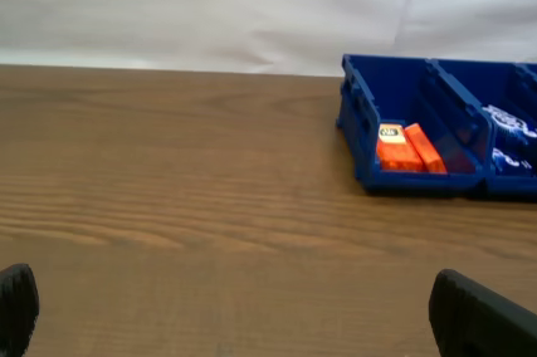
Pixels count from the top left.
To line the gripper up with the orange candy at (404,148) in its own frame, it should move 15 cm to the right and 10 cm down.
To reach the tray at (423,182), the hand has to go right.
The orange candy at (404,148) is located 34 cm from the end effector's fingertips.
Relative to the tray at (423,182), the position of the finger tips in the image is lower.
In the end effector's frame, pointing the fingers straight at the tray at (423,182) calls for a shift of 16 cm to the right and 12 cm down.
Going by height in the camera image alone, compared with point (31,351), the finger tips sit higher.
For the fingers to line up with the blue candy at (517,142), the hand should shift 26 cm to the right.
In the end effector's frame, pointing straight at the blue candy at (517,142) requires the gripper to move down.
